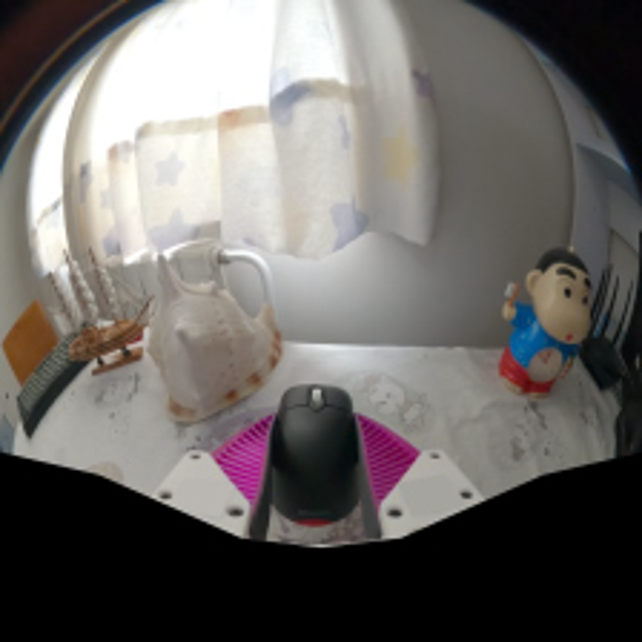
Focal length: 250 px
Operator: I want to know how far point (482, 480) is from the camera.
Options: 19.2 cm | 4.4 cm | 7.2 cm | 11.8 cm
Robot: 19.2 cm
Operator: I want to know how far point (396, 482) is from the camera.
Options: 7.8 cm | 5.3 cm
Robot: 7.8 cm
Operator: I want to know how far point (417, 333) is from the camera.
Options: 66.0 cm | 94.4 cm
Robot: 66.0 cm
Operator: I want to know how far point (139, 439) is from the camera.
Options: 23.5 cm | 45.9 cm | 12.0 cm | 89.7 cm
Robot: 23.5 cm
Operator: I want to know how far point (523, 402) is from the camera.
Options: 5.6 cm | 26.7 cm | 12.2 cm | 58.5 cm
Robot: 26.7 cm
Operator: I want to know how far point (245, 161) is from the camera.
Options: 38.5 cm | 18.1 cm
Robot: 38.5 cm
